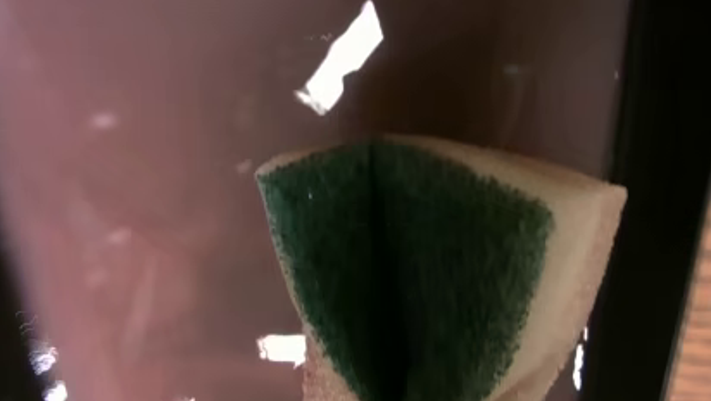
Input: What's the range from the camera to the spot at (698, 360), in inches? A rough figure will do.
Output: Approx. 6 inches.
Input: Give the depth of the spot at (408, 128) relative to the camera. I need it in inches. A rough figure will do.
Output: Approx. 6 inches.
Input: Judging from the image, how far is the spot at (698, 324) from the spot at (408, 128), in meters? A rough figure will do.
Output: Approx. 0.11 meters.
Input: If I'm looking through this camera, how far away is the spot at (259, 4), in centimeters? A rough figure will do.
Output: Approx. 14 centimeters.
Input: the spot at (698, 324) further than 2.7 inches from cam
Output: Yep.
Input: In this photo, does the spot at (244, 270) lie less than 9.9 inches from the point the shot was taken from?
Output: Yep.
